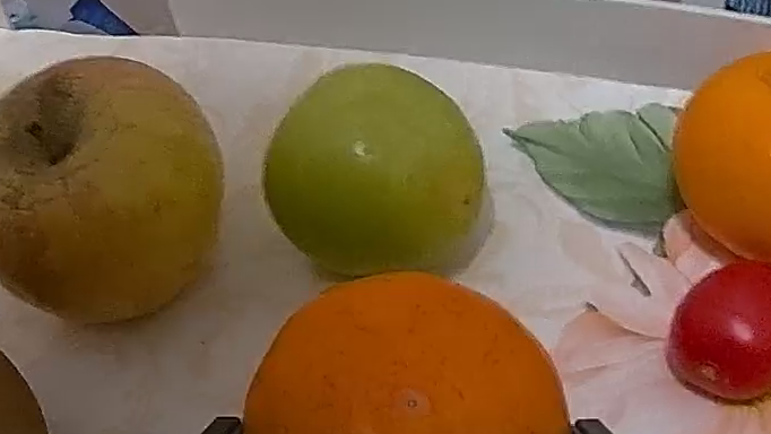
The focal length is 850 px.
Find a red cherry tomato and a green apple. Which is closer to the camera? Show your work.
Red cherry tomato: pixel (738, 322), depth ≈ 17.2 cm
Green apple: pixel (374, 164), depth ≈ 19.5 cm
Compare the depths: 17.2 < 19.5
Closer: red cherry tomato
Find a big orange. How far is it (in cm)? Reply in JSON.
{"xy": [405, 415], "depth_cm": 11.7}
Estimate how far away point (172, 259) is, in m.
0.20
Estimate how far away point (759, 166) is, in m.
0.19
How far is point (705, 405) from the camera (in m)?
0.18
